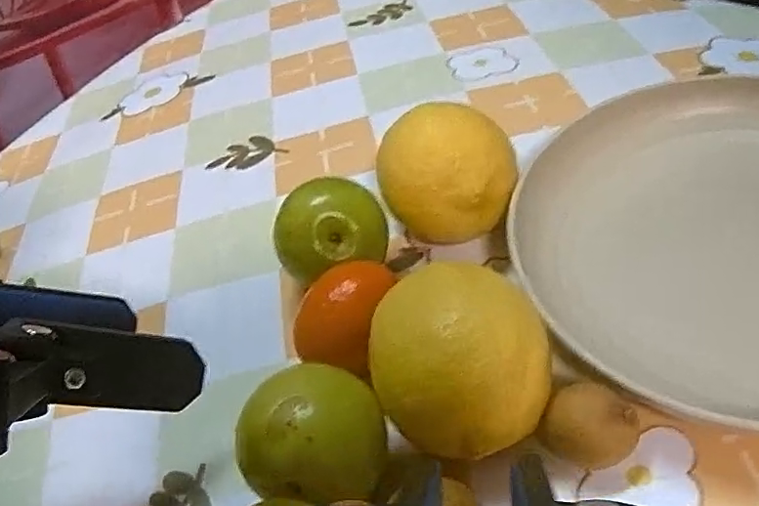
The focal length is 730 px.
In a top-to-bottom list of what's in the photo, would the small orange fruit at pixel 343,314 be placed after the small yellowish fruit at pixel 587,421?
no
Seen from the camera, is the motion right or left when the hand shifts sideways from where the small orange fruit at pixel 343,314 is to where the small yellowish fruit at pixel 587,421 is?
right
